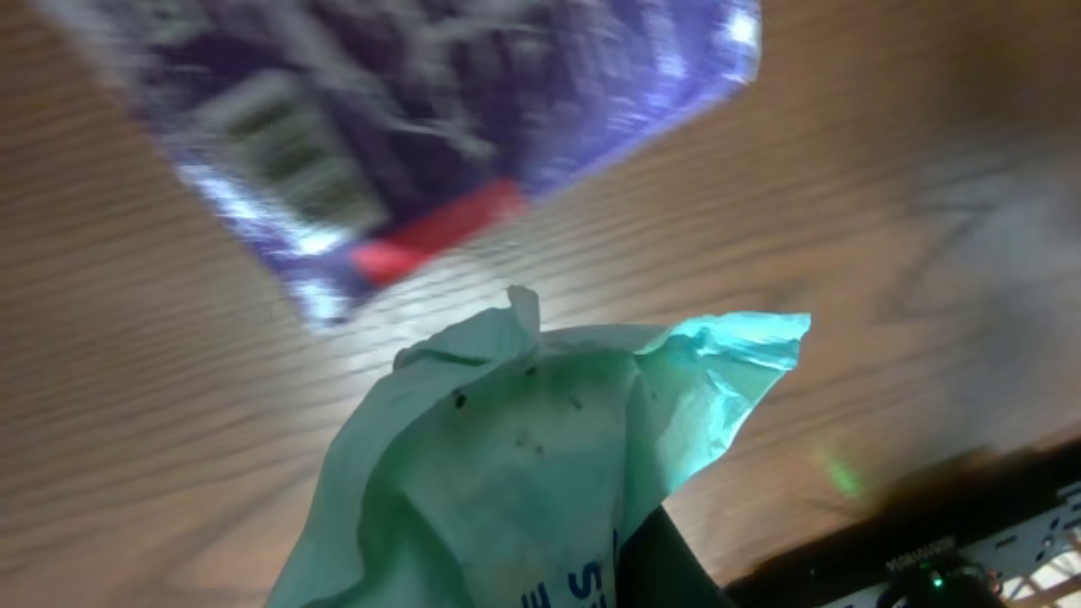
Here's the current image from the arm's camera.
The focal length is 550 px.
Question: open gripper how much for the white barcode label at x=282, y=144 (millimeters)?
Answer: approx. 25 mm

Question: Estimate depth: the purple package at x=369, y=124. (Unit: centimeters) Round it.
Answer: approx. 15 cm

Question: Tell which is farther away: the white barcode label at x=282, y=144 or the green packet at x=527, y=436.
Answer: the white barcode label

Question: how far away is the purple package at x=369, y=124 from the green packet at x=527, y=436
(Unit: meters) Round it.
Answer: approx. 0.12 m

